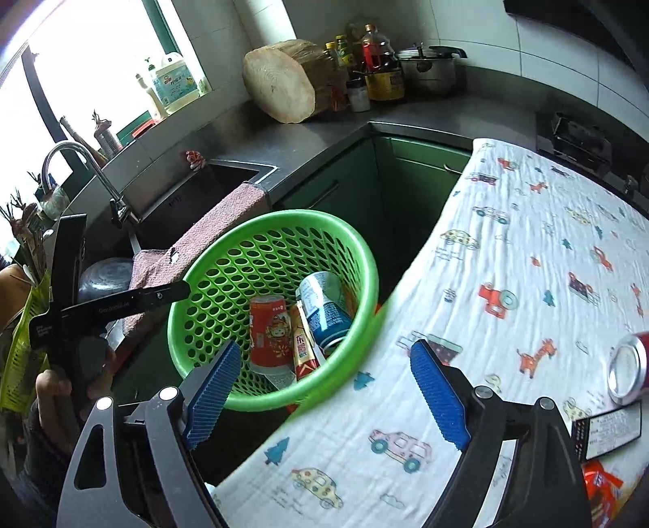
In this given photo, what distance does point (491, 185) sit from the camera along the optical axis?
0.965 feet

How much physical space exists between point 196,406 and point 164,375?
48.7 centimetres

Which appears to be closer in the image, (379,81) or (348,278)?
(348,278)

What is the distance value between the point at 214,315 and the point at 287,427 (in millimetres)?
231

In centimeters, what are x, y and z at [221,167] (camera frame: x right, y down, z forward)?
(-30.9, -33.0, 65.8)

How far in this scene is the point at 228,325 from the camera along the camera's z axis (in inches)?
15.39

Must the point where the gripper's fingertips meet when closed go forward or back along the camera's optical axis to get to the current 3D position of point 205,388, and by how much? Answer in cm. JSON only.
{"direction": "back", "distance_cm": 5.2}

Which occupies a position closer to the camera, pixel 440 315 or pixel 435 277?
pixel 440 315

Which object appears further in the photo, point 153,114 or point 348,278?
point 153,114

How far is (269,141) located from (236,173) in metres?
0.15

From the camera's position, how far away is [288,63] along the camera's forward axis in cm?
48.6

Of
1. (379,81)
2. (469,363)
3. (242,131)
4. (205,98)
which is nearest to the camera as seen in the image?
(469,363)

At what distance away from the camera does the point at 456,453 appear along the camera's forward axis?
136 mm

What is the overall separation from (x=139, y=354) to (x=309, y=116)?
29.35 inches

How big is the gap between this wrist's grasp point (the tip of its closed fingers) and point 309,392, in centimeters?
8.6

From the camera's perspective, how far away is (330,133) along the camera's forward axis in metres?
0.57

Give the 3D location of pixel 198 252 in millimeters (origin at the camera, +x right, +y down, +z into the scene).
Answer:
(-221, -43, 401)

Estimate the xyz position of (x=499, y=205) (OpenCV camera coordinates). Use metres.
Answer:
(0.238, -0.096, 0.268)

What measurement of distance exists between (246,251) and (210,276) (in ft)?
0.22

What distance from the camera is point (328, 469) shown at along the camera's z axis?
15.7 cm

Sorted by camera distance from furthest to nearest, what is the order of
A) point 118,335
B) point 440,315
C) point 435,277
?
point 118,335, point 435,277, point 440,315

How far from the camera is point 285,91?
60.1 centimetres

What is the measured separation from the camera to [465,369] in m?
0.17

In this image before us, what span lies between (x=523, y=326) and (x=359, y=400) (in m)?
0.17

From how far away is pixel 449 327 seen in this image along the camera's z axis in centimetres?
20.2

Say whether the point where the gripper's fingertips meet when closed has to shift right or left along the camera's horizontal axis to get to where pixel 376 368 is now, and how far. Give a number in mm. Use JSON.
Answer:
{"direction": "right", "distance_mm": 44}

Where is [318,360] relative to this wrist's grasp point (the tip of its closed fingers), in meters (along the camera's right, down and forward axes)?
(-0.008, 0.079, 0.202)
